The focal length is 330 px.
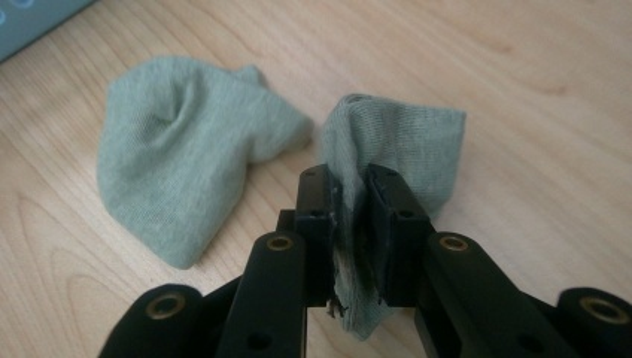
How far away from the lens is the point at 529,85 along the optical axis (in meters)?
0.163

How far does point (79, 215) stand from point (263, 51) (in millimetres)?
117

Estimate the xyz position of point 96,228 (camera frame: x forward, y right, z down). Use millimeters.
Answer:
(143, -97, 22)

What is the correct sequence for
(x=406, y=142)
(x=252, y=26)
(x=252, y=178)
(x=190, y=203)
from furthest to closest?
(x=252, y=26) > (x=252, y=178) > (x=190, y=203) > (x=406, y=142)

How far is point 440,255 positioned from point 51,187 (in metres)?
0.170

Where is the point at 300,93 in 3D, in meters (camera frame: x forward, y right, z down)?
(0.161, -0.008, -0.042)

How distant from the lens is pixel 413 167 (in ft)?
0.320

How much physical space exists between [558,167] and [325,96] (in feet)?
0.378

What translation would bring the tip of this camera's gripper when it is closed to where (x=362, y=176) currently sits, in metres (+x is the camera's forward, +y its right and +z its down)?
(-0.018, 0.005, -0.007)

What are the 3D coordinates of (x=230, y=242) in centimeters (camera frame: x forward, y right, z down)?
(14.1, -3.7, 2.8)

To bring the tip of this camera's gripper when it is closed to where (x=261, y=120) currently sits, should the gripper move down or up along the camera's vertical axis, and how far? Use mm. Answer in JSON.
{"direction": "up", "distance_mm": 30}

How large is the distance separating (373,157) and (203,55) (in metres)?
0.120

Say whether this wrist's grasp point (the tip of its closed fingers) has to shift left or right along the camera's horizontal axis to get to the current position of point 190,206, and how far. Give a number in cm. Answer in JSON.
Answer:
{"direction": "left", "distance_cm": 5.8}

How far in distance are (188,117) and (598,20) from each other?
0.217 meters

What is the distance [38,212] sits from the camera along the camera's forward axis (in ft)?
0.476

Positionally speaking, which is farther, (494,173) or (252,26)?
(252,26)

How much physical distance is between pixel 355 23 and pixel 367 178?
116mm

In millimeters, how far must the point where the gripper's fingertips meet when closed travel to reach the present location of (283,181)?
43

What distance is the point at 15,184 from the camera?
14.9 cm

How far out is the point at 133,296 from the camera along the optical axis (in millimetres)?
135

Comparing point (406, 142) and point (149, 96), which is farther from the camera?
point (149, 96)

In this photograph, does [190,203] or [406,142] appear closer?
[406,142]

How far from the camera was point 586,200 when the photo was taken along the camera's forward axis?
147 millimetres

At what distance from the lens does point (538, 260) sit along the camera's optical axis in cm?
14.0

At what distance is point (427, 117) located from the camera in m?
0.095

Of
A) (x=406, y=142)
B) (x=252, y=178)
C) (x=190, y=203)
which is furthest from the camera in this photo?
(x=252, y=178)

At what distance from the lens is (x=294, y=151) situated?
0.501ft
